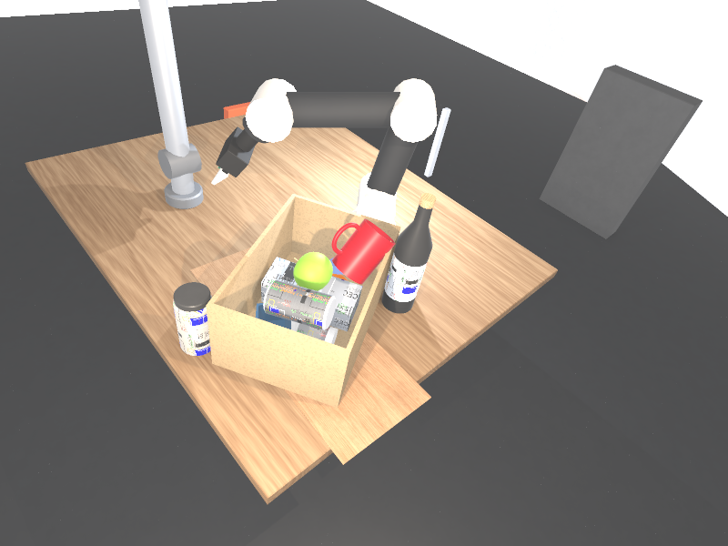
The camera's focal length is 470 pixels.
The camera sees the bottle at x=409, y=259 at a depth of 0.978 meters.
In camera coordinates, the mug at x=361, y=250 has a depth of 0.955 meters.
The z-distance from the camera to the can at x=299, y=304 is 0.843 meters.
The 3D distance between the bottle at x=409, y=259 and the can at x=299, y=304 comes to 0.265 meters.
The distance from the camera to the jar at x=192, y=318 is 0.841 meters.
